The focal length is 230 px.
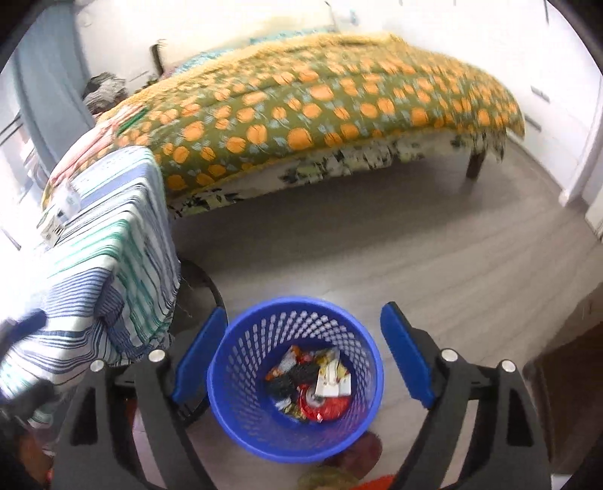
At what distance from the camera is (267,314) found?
0.37 meters

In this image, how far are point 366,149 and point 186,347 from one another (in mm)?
651

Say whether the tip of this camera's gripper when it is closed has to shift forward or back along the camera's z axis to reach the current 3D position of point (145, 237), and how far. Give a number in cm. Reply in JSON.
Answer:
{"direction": "forward", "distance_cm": 13.0}

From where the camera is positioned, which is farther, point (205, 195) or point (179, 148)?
point (205, 195)

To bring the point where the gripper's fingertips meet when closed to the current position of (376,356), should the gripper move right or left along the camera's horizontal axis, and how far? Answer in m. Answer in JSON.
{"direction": "right", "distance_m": 0.101}

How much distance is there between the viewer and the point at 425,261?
2.067 feet

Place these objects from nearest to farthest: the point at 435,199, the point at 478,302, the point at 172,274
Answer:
the point at 172,274, the point at 478,302, the point at 435,199

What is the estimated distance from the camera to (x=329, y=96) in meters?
0.43

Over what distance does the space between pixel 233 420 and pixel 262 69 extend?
33.44 inches

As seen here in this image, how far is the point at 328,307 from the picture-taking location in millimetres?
335

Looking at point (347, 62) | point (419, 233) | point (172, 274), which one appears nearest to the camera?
point (172, 274)

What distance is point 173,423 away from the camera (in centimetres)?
4.3

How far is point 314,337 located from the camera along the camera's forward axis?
465mm

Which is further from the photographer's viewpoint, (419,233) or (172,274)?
(419,233)

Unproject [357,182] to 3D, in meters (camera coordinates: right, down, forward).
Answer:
(0.216, -0.258, 0.858)

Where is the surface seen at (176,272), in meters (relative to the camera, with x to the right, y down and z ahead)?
(-0.226, 0.042, 0.374)

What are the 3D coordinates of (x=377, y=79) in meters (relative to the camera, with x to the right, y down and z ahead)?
(0.188, -0.419, 0.437)

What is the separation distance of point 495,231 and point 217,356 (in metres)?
0.95

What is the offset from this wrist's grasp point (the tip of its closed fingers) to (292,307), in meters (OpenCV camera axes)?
(-0.016, 0.057, 0.238)

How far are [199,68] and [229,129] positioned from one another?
0.90 metres

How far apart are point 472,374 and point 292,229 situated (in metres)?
0.72

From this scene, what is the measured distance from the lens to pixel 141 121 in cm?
43.6

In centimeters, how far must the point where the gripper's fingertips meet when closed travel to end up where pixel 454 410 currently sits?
9.6

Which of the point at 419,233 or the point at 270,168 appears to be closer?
the point at 270,168

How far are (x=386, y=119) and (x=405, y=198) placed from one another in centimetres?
41.1

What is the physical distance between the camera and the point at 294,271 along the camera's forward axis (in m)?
0.68

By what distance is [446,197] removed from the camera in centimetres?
76.5
